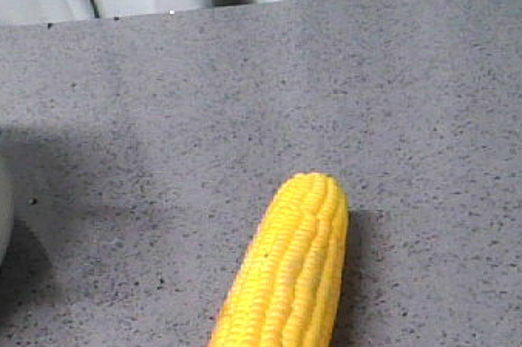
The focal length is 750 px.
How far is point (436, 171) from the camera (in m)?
0.431
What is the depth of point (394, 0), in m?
0.598
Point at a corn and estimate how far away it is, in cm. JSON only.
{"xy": [277, 312], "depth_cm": 31.1}
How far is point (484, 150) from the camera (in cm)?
43.7
